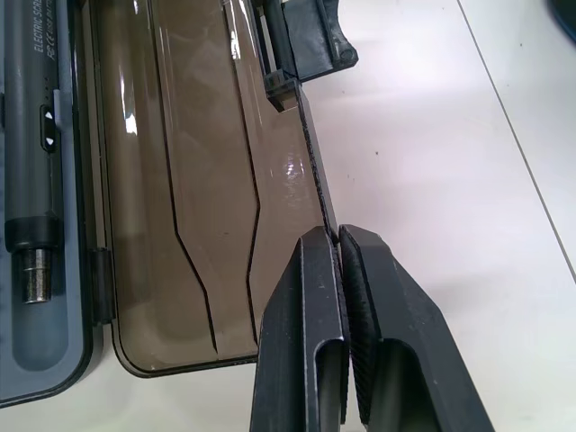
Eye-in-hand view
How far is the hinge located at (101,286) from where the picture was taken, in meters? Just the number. 0.133
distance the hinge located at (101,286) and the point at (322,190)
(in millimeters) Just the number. 90
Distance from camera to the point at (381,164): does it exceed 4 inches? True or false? True
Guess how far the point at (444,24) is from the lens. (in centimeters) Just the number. 23.5
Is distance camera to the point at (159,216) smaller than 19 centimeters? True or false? True
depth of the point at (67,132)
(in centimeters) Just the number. 14.3
